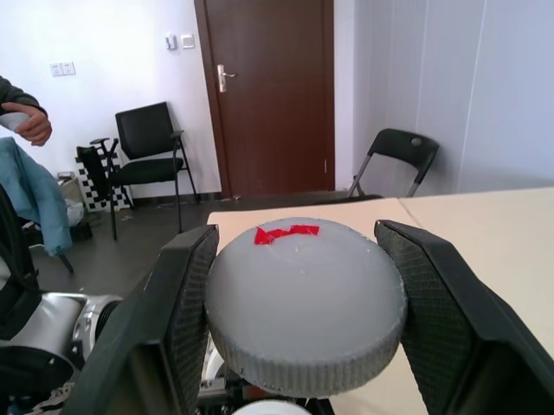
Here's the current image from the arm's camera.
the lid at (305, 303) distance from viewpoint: 7.7cm
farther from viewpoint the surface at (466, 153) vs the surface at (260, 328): the surface at (466, 153)
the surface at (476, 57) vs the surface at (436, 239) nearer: the surface at (436, 239)
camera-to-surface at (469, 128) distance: 104.7cm
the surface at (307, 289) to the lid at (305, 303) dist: 0.4cm
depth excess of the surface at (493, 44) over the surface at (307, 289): 83.4cm
